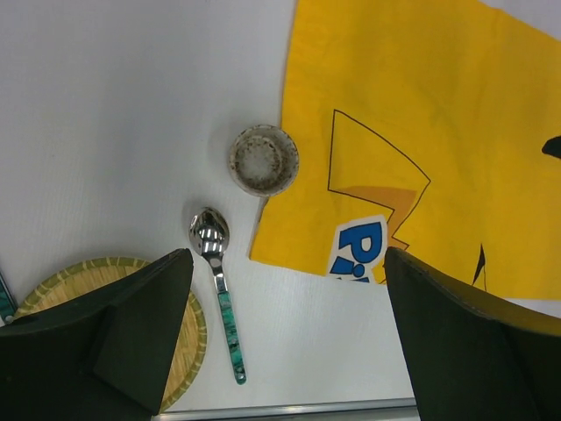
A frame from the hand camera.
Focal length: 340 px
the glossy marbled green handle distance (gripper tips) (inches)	10.3
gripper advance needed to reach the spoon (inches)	5.0
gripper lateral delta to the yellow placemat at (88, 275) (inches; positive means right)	-7.5
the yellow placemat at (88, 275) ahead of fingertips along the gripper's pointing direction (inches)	3.1
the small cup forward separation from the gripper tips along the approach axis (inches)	8.0
